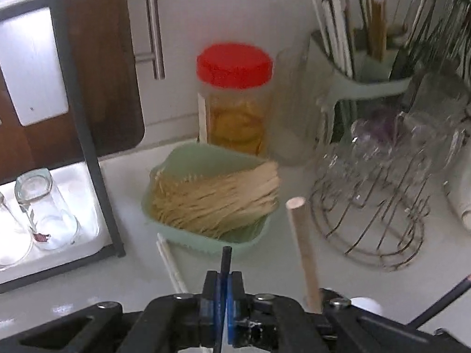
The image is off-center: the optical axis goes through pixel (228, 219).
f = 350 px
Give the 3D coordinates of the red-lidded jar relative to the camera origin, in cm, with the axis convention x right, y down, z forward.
1.1, -14.1, 37.1
